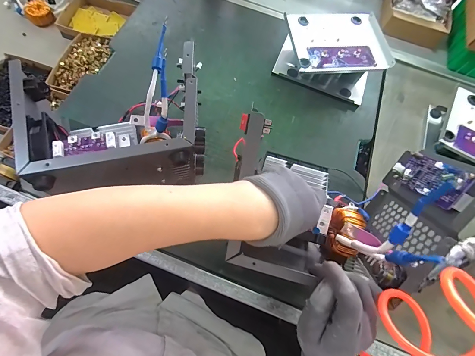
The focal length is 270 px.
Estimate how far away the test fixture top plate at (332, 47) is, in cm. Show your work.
Endpoints: (291, 43), (387, 43)
Physical span ≈ 19.6 cm
Span in the image = 387 − 291 = 96 px
Depth = focal length × physical span ÷ span in the image = 270 × 19.6 ÷ 96 = 55.1 cm
